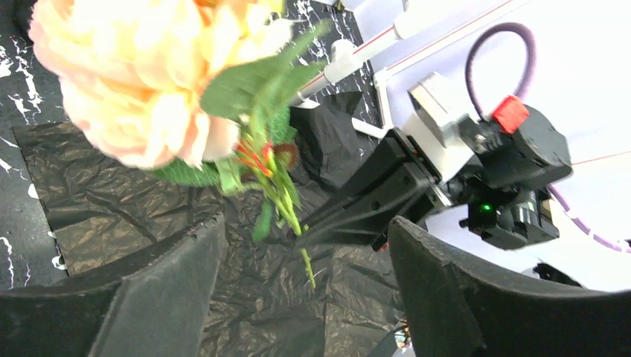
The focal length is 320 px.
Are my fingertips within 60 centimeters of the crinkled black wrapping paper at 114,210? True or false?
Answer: true
